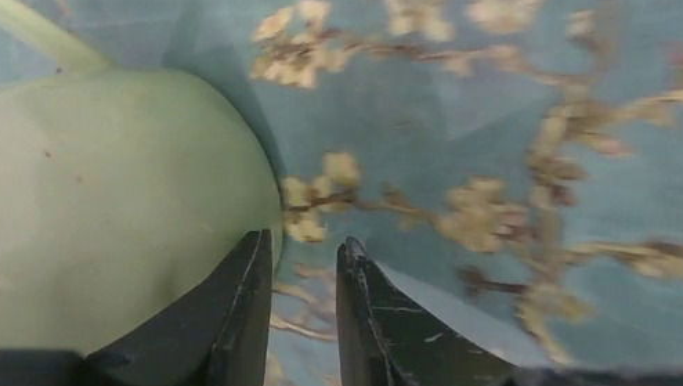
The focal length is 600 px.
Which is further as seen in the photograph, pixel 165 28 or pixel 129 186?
pixel 165 28

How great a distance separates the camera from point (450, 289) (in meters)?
0.143

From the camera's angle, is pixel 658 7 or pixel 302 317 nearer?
pixel 658 7

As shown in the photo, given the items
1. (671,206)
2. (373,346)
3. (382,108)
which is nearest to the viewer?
(373,346)

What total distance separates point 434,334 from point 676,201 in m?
0.053

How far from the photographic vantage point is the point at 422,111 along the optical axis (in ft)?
0.432

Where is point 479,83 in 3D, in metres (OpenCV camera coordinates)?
(0.028, -0.022, 0.122)

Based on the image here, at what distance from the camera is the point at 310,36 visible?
0.469 feet

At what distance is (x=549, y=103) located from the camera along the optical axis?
115 mm

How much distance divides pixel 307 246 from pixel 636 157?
0.285 ft

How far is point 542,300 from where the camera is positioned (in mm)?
130

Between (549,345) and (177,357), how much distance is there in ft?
0.288

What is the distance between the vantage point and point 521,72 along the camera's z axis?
0.381 feet

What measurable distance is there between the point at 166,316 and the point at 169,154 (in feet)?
0.182

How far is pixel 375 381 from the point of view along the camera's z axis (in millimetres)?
86

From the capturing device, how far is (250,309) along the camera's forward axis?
0.372 ft

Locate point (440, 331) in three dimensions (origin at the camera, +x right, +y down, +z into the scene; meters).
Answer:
(0.014, 0.020, 0.090)
